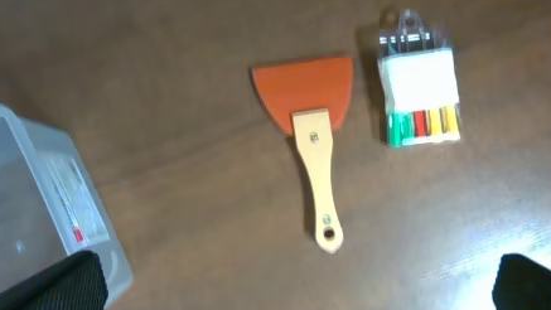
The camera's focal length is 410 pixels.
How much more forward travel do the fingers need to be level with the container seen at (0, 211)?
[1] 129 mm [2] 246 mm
2
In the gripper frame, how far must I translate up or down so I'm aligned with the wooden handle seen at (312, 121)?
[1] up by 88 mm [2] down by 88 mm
2
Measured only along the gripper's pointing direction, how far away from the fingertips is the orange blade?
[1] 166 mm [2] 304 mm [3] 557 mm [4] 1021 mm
2
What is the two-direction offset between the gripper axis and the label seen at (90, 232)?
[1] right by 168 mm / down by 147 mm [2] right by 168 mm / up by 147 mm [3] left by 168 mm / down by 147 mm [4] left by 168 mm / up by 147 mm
3
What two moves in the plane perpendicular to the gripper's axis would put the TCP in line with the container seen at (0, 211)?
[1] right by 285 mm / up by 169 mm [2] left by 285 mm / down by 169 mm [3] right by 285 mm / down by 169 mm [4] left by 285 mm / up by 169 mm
2
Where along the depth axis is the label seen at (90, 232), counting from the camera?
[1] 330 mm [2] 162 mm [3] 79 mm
1
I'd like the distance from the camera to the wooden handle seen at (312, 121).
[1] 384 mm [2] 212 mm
1
